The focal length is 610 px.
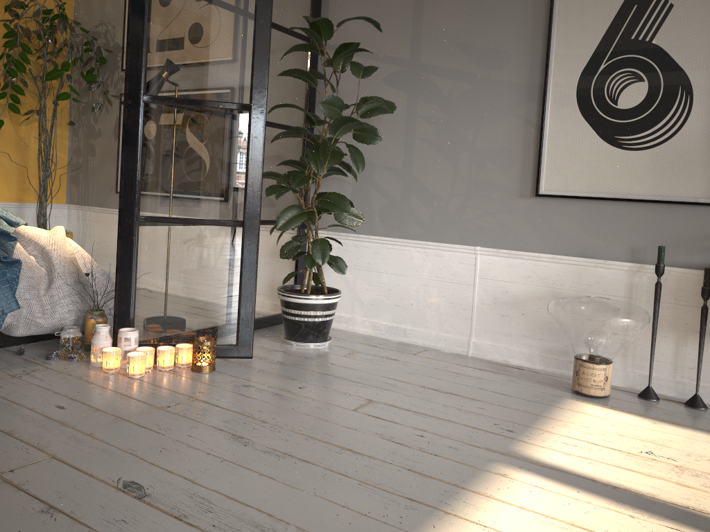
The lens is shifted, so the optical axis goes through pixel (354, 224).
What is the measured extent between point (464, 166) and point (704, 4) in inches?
52.5

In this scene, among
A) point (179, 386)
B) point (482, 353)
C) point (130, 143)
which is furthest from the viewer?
point (482, 353)

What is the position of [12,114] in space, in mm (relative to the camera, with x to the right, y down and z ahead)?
(-2768, -886, 4962)

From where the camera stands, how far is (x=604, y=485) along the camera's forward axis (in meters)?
1.86

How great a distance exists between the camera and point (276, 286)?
3.78 metres

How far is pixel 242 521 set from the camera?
1530 millimetres

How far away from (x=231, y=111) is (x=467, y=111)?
130 centimetres

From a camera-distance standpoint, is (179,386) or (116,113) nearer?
(179,386)

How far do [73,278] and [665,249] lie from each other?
281 cm

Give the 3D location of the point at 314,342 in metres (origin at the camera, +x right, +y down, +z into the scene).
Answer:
(-0.22, 0.64, 3.30)

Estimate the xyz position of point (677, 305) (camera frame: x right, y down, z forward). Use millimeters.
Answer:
(1480, 376, 2820)

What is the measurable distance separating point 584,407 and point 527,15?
196 centimetres

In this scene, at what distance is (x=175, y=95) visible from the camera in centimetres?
284

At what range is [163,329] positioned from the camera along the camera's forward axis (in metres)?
2.88

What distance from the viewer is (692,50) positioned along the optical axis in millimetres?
2764

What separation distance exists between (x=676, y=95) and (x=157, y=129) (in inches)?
93.9

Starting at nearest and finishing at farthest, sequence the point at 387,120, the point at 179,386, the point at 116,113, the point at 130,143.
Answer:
1. the point at 179,386
2. the point at 130,143
3. the point at 387,120
4. the point at 116,113

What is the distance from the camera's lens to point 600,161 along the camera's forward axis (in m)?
2.98

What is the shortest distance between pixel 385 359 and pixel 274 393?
82 centimetres

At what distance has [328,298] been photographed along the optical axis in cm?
327

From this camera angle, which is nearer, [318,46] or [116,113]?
[318,46]

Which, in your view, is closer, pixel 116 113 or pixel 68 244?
pixel 68 244

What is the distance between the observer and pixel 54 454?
6.00ft
